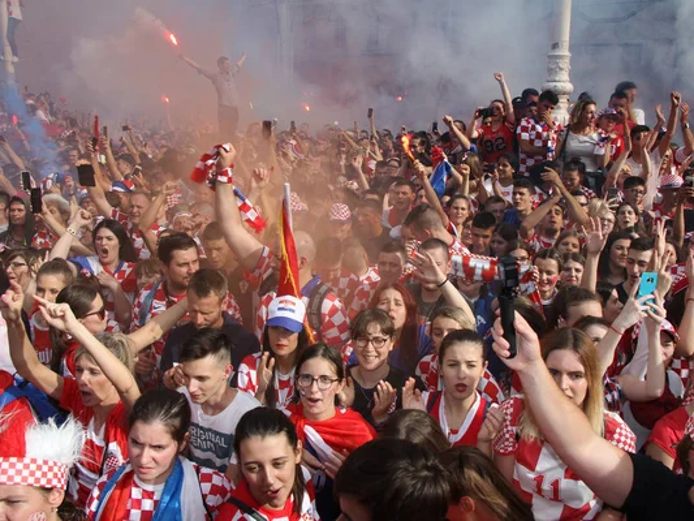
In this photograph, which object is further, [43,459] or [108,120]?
[108,120]

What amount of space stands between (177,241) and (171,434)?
1.89m

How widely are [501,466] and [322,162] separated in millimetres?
8758

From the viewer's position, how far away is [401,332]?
3.86 meters

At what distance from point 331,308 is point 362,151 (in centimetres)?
721

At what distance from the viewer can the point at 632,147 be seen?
7.52 m

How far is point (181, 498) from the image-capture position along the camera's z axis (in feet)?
7.95

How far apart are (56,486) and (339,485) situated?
971 millimetres

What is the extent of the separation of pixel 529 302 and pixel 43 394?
2.52 metres

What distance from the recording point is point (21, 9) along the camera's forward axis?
13.0 metres

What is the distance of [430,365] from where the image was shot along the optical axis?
354 centimetres

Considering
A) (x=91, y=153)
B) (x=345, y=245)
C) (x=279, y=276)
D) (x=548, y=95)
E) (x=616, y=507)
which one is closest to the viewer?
(x=616, y=507)

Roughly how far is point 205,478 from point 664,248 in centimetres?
277

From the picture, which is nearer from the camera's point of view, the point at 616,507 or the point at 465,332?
the point at 616,507

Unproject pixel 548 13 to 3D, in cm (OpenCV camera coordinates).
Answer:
(594, -727, 2040)

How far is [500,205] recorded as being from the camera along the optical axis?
626 centimetres

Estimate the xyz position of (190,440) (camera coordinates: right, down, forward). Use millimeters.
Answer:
(-664, 766, 2933)

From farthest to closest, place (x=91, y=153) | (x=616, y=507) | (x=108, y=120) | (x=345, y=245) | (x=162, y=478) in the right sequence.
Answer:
(x=108, y=120) → (x=91, y=153) → (x=345, y=245) → (x=162, y=478) → (x=616, y=507)

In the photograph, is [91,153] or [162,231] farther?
[91,153]

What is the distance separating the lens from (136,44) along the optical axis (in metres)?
9.36

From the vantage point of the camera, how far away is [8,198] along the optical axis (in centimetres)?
670

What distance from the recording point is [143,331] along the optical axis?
3.61 metres

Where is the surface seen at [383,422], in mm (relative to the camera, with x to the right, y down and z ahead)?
(157, 697, 2976)
